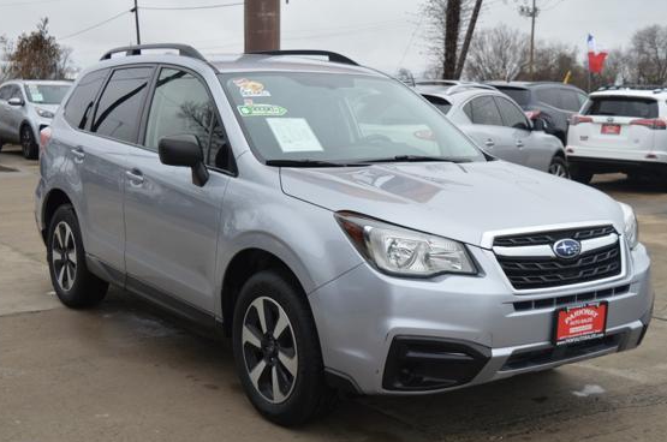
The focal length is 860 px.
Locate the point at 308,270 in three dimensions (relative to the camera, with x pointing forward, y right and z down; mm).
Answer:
(3687, -108, 214)

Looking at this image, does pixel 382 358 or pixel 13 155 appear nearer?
pixel 382 358

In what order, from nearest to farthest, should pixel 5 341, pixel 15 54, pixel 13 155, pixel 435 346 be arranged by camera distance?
pixel 435 346
pixel 5 341
pixel 13 155
pixel 15 54

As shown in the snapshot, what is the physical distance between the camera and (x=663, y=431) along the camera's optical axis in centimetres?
412

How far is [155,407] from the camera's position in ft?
14.0

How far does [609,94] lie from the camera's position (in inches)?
552

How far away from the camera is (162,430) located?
399 cm

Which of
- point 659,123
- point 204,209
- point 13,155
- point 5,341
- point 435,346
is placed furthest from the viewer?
point 13,155

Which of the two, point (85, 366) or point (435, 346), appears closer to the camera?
point (435, 346)

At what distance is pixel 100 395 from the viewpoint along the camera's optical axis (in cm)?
444

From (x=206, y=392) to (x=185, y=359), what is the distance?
603 mm

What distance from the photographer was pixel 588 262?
3.84m

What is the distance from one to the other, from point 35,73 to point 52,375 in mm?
40311

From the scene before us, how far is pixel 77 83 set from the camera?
20.8 feet

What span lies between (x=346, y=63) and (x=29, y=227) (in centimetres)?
543

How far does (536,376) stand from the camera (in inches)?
193

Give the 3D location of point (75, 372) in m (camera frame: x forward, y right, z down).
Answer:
(4.80, -1.44, 0.85)

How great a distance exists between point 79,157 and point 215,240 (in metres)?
1.88

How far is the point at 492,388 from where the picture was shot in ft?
15.4

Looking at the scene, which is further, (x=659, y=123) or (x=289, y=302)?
(x=659, y=123)

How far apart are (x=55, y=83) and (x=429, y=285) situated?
56.5 ft

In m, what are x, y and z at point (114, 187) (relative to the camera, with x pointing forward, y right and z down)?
(5.25, -1.33, -0.20)

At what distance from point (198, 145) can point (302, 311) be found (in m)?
1.10
